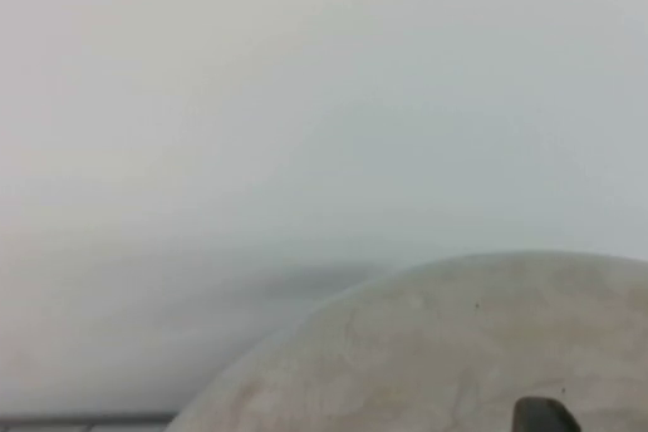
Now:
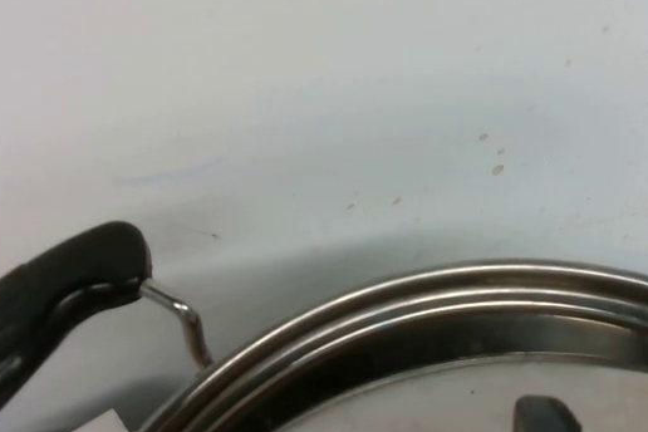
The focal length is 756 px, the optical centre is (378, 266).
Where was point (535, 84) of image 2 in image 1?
out of view
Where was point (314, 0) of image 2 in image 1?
[610, 201]
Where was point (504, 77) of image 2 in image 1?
out of view
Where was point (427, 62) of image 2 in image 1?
out of view
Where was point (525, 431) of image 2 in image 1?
on the gripper
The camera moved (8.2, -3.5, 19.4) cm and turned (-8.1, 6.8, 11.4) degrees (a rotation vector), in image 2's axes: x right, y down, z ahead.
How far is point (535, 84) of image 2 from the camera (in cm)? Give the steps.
In image 1: out of view, so can't triangulate
Depth ≈ 27.8 cm
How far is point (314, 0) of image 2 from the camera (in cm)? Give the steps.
In image 1: (610, 201)
Lens distortion: small
Without the rotation = (610, 201) rotated by (8.1, -6.8, -11.4) degrees = (492, 59)
Parallax in x = 492 - 314 = 178 px
Pixels from centre = 492 - 378 = 114 px
Depth = (focal length * move right - pixels from centre * move ahead) / parallax = (756 * 8.2 - 114 * 19.4) / 178 = (6199.2 - 2211.6) / 178 = 3987.6 / 178 = 22.4 cm
